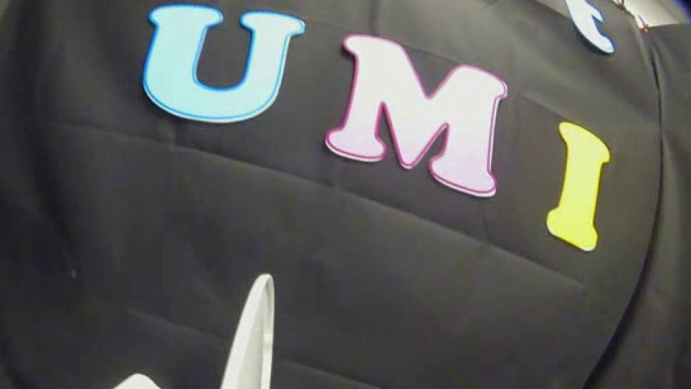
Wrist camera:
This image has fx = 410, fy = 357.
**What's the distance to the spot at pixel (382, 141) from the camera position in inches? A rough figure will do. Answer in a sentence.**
From where the picture was taken, the spot at pixel (382, 141) is about 34 inches away.

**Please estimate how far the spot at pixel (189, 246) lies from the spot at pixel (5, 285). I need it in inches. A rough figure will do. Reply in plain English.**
Straight-line distance, the spot at pixel (189, 246) to the spot at pixel (5, 285): 22 inches.

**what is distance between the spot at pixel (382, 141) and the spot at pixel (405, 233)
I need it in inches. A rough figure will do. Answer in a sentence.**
The spot at pixel (382, 141) and the spot at pixel (405, 233) are 9 inches apart.

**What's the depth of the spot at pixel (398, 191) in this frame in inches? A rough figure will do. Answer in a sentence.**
Along the camera's viewing axis, the spot at pixel (398, 191) is 34 inches out.

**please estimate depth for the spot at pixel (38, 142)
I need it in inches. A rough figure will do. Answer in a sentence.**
In this image, the depth of the spot at pixel (38, 142) is roughly 31 inches.

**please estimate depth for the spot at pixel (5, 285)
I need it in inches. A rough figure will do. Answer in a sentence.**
Measured from the camera, the spot at pixel (5, 285) is 31 inches away.

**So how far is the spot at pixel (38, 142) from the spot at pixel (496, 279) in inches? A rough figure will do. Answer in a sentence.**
The 3D distance between the spot at pixel (38, 142) and the spot at pixel (496, 279) comes to 45 inches.

